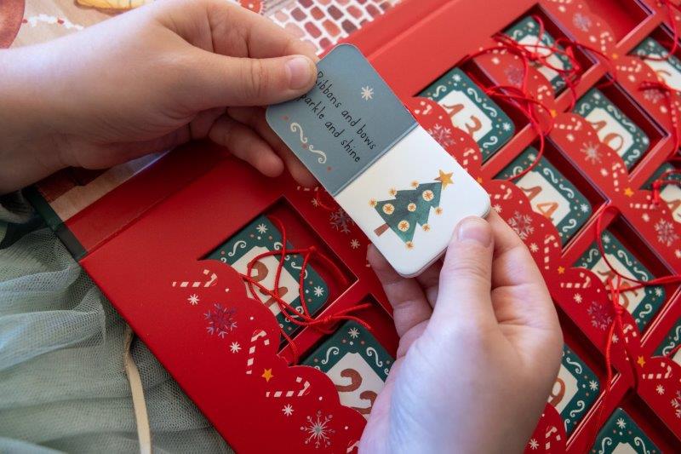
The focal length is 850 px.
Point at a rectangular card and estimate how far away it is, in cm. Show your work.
Position in the image: (379, 160)
Endpoints: (314, 87), (449, 240)
Apparent span = sqrt((449 - 314)**2 + (240 - 87)**2) = 204 px
Actual span ~ 10.2 cm
Depth = focal length * actual span / apparent span = 850 * 10.2 / 204 = 42.5 cm
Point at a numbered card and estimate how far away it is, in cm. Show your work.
Position in the image: (269, 267)
Endpoints: (236, 234), (317, 311)
Apparent span = sqrt((317 - 236)**2 + (311 - 234)**2) = 112 px
Actual span ~ 5.8 cm
Depth = focal length * actual span / apparent span = 850 * 5.8 / 112 = 44.0 cm
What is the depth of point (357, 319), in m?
0.435
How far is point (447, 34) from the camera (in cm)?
48.3
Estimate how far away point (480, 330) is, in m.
0.378
